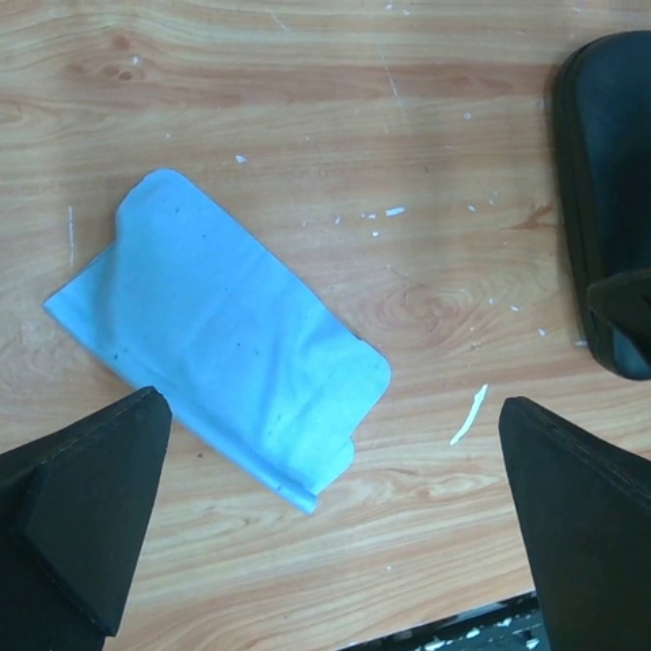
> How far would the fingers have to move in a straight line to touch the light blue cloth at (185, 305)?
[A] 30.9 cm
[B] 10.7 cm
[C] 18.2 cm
B
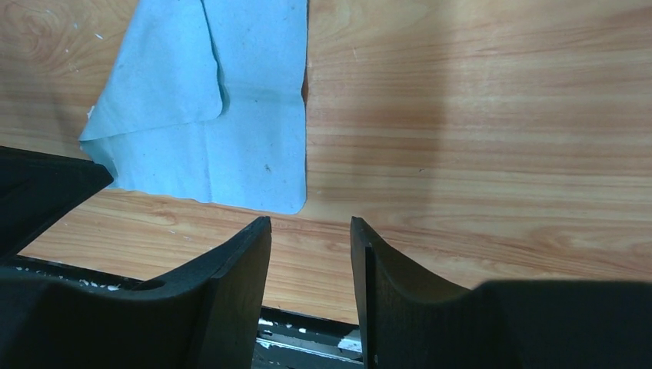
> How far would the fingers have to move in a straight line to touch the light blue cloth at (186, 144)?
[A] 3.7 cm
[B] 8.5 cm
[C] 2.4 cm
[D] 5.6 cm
B
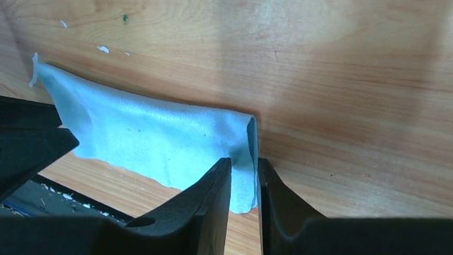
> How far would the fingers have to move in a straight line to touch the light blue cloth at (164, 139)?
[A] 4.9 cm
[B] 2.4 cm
A
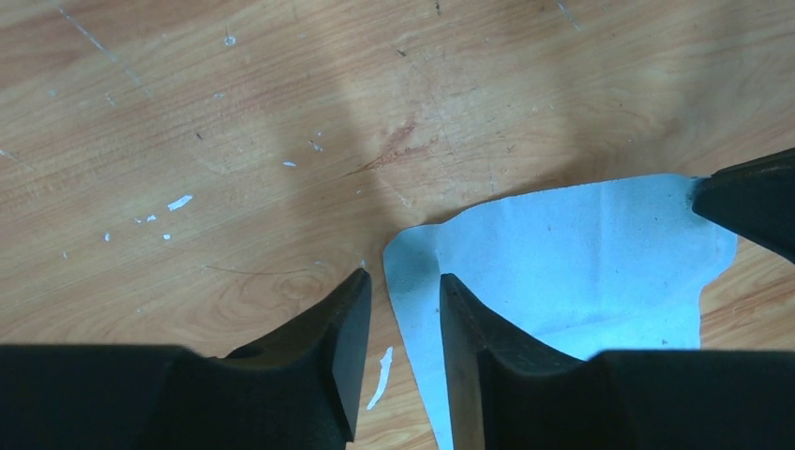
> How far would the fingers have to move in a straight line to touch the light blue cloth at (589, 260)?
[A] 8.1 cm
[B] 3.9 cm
A
